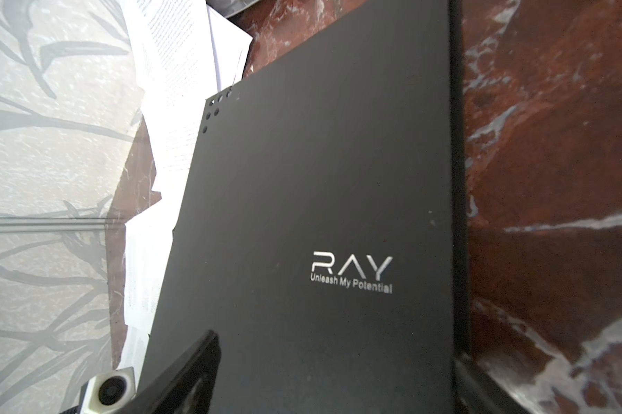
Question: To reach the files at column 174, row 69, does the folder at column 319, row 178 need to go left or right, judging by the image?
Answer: left

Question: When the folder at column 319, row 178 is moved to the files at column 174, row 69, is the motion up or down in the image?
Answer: up

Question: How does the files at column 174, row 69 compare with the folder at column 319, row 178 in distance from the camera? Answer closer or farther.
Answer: farther

